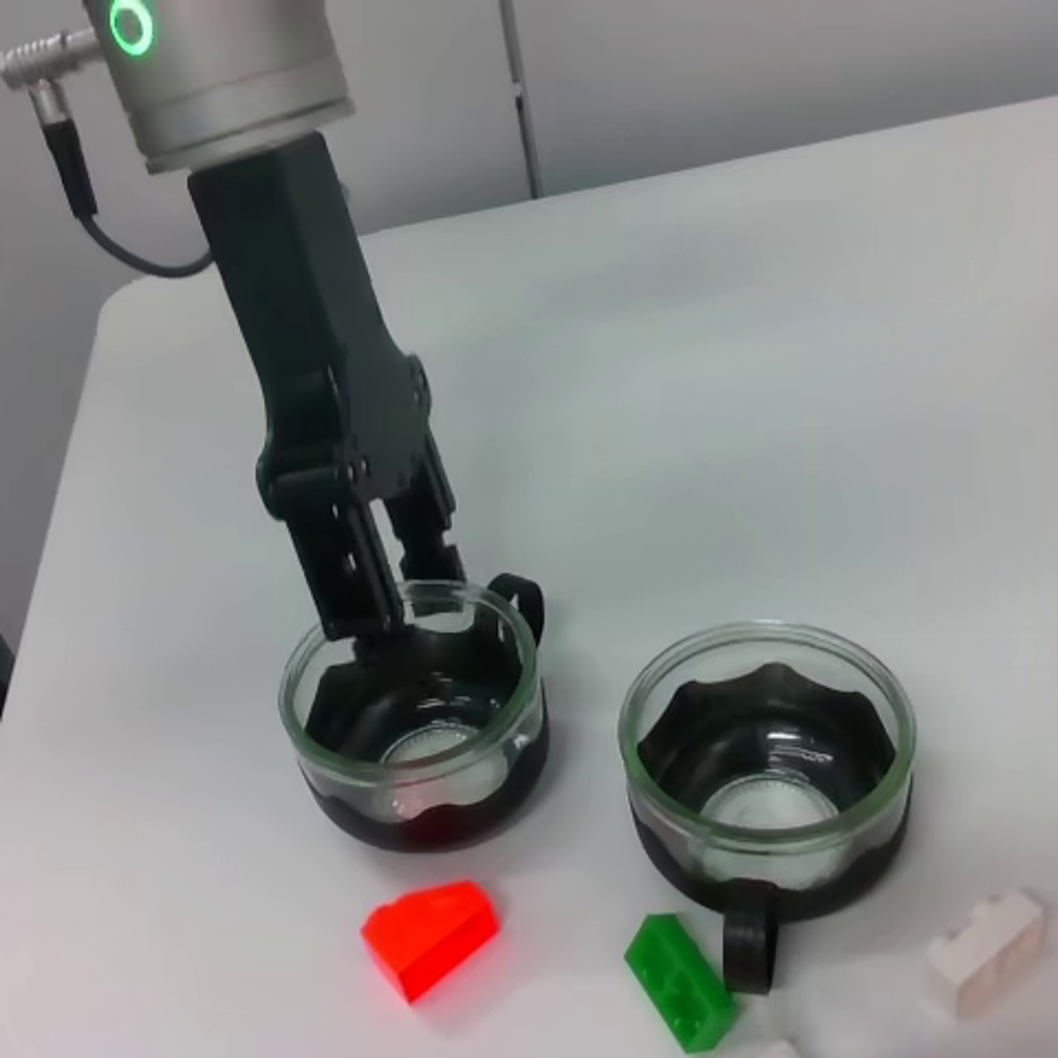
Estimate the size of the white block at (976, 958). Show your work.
True size ≈ 3.4 cm
Opposite edges: (935, 994), (1039, 905)
Apparent size = sqrt((1039 - 935)^2 + (994 - 905)^2) = 137 px
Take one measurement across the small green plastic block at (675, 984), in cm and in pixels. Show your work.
True size ≈ 1.7 cm
Opposite edges: (651, 1001), (708, 963)
Apparent size = sqrt((708 - 651)^2 + (1001 - 963)^2) = 69 px
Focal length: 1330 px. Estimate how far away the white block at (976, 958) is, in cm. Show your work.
Depth = focal length * true size / apparent size = 1330 * 3.4 / 137 = 33.0 cm
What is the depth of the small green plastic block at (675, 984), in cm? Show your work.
Depth = focal length * true size / apparent size = 1330 * 1.7 / 69 = 32.8 cm
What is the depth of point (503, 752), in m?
0.37
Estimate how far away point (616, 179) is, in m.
0.70
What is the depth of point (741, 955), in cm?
31.6
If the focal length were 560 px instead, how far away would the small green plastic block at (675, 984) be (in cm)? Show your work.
Depth = focal length * true size / apparent size = 560 * 1.7 / 69 = 13.8 cm
